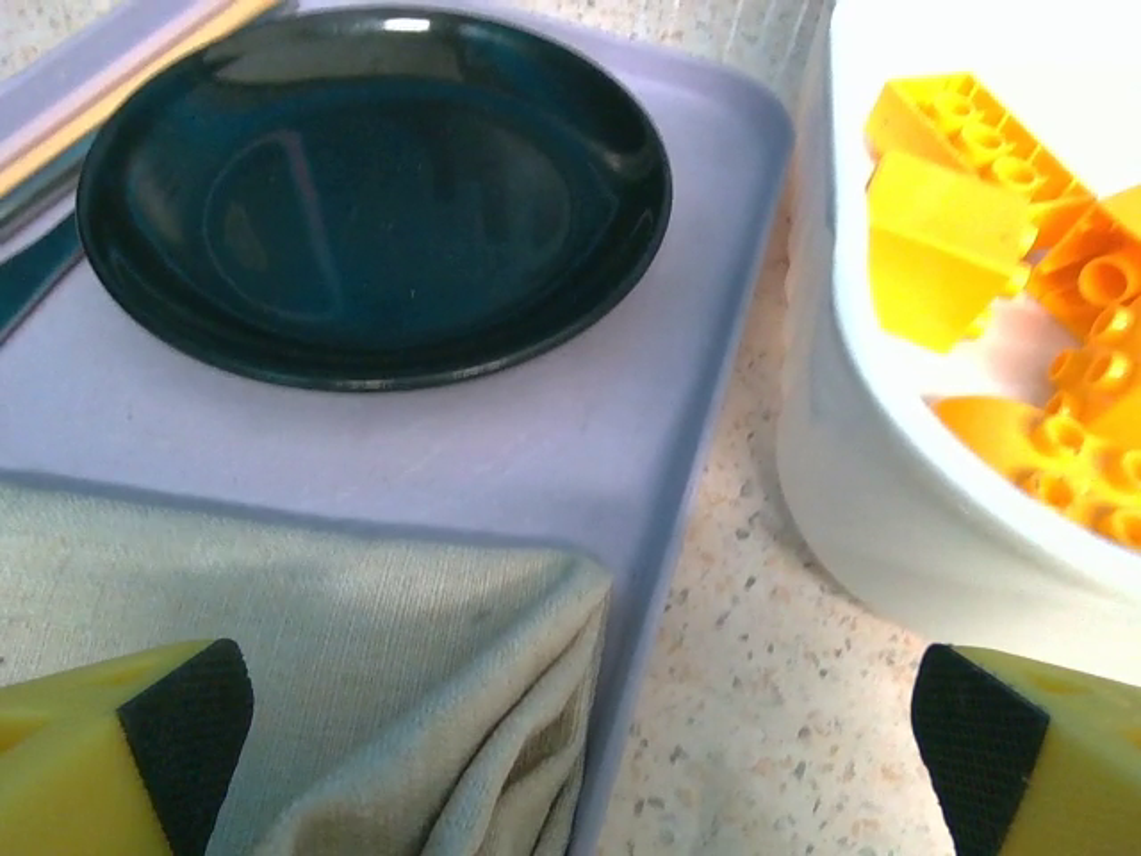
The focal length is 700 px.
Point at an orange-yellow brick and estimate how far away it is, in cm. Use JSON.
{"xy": [945, 120], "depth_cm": 20.0}
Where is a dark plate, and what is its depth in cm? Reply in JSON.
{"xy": [346, 197], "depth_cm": 18.7}
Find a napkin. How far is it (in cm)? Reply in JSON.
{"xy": [425, 669], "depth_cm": 11.9}
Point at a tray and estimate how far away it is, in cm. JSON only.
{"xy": [573, 450], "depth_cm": 16.1}
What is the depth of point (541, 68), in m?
0.211
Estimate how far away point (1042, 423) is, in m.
0.151
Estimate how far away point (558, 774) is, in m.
0.114
